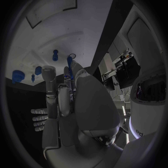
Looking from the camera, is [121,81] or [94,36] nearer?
[94,36]

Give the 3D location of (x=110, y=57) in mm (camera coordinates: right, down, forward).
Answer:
(950, -719, 1386)

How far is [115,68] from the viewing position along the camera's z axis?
4.452 ft

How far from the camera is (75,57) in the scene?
145 millimetres

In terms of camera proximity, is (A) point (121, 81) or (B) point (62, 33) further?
(A) point (121, 81)

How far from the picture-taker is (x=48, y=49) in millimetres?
83

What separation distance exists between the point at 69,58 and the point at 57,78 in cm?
17.3

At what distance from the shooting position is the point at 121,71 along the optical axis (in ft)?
2.592

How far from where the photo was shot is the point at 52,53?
0.096m

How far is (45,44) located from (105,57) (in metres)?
1.649

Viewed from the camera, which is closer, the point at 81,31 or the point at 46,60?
the point at 81,31

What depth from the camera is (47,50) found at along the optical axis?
0.275ft

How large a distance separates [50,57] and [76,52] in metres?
0.075

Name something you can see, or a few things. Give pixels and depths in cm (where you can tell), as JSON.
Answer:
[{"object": "blue peg", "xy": [55, 54], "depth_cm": 9.1}, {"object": "tiny blue pin", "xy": [33, 77]}]

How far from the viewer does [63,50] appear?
10.3cm

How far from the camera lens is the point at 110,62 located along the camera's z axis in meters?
1.359

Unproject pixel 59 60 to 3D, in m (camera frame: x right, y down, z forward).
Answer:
(-0.074, -0.058, 0.131)

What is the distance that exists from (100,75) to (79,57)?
1.388 metres
